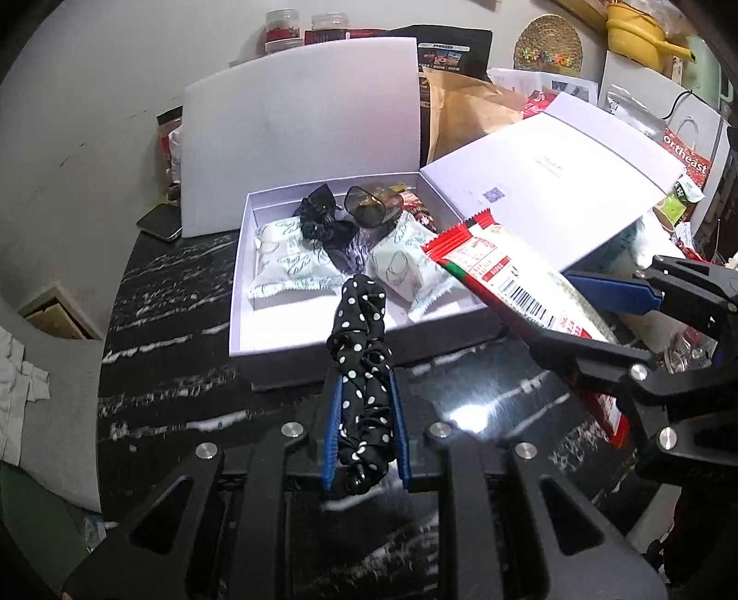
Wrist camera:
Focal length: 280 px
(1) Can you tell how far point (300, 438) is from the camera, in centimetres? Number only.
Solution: 7.4
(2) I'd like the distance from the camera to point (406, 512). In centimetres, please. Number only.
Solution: 15.5
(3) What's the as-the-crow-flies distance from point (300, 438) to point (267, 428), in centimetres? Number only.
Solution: 14.6
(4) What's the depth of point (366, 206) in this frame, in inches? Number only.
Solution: 10.4
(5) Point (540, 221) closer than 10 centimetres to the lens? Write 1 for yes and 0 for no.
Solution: 0
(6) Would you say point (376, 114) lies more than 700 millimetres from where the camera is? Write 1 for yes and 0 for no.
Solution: 0
